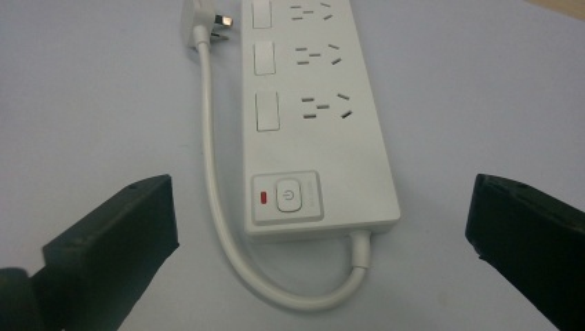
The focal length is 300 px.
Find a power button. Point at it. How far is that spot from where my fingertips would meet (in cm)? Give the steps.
Where the fingertips would meet: pixel (315, 182), depth ≈ 11.2 cm
Power button: pixel (287, 195), depth ≈ 16.4 cm
Forward = object depth - fingertip depth = 16.4 - 11.2 = 5.2 cm
Right of the fingertips ≈ -1.1 cm
Down from the fingertips ≈ 1.0 cm
Straight-line distance = √(forward² + right² + down²) = √(5.2² + (-1.1)² + 1.0²) = 5.4 cm
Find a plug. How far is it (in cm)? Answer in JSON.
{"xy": [204, 17], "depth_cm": 22.3}
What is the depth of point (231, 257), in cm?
16.6
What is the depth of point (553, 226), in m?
0.065
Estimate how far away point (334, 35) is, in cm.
21.6
